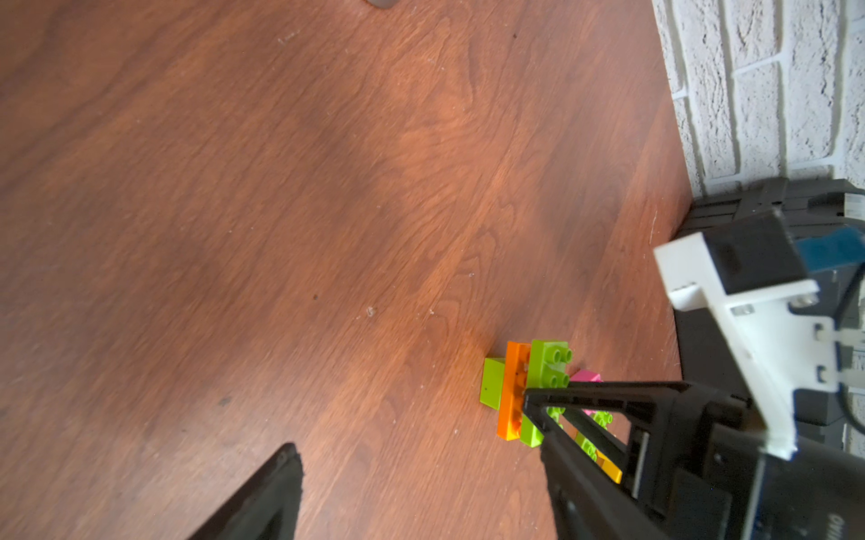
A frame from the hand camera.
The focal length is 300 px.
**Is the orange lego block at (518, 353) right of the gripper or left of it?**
right

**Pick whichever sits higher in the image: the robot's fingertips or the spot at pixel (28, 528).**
the robot's fingertips

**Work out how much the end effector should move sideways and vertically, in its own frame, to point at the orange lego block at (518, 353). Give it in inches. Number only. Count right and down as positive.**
2.6, 2.1

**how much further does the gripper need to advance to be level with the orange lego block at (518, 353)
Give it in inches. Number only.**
4.2

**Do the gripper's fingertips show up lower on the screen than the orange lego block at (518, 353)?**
yes

